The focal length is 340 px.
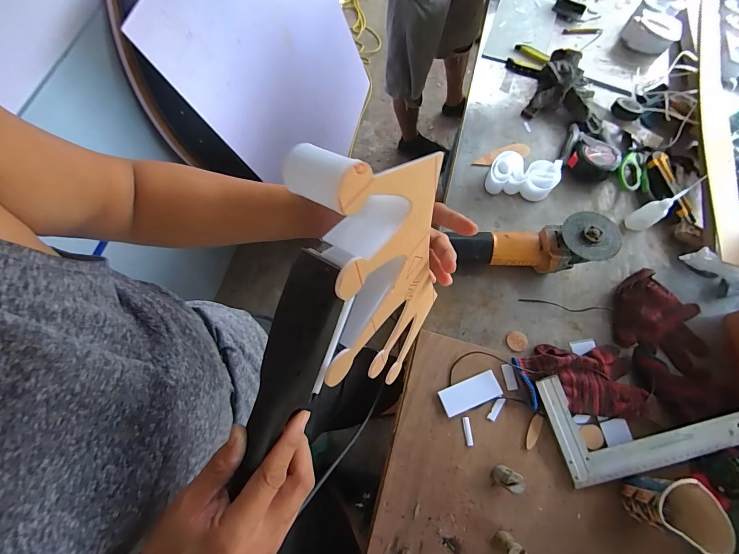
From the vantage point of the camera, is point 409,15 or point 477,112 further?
point 409,15

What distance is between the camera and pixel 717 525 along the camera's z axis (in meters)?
0.390

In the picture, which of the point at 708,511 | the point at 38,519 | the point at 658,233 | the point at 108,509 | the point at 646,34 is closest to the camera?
the point at 38,519

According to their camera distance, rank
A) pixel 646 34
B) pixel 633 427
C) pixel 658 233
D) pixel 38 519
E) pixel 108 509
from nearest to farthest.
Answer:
pixel 38 519 < pixel 108 509 < pixel 633 427 < pixel 658 233 < pixel 646 34

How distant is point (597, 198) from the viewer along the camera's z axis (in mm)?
663

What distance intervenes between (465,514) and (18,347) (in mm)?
518

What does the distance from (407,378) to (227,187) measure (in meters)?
0.370

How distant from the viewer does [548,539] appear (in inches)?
18.05

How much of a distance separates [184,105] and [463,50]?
3.280 feet

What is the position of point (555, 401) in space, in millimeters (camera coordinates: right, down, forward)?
(274, 184, 500)

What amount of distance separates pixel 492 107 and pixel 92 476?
0.847 metres

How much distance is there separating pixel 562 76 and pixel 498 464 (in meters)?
0.738

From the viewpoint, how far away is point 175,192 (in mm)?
377

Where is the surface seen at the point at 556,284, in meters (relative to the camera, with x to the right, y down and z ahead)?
(0.331, 0.013, 0.601)

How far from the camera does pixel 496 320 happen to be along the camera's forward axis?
57.8 centimetres

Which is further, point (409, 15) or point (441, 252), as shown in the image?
point (409, 15)

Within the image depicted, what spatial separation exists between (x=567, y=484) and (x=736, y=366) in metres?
0.331

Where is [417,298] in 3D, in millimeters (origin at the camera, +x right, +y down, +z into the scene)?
(49, 23, 349)

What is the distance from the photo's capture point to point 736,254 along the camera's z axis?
1.634 ft

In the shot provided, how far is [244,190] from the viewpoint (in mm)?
388

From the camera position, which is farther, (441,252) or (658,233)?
(658,233)

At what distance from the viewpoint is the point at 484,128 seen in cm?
72.0

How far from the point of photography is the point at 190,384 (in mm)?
347
